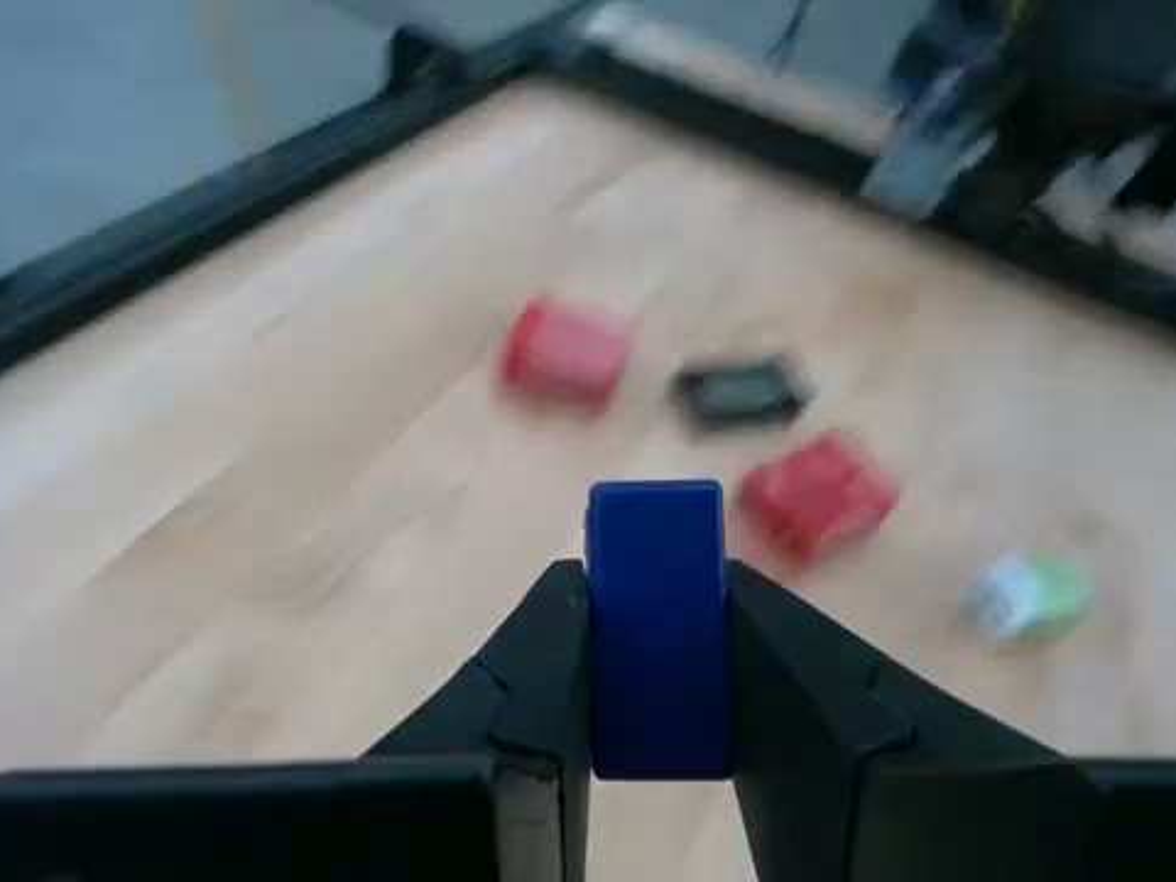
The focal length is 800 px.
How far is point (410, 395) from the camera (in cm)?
37.9
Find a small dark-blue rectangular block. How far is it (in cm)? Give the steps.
Position in the image: (655, 518)
Edge pixels: (654, 484), (664, 778)
Size in pixels = sqrt((664 - 654)^2 + (778 - 484)^2) = 294 px
Physical size ≈ 3.4 cm
Depth = focal length * physical size / size in pixels = 800 * 3.4 / 294 = 9.3 cm
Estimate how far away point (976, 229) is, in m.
0.555
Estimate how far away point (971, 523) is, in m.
0.382
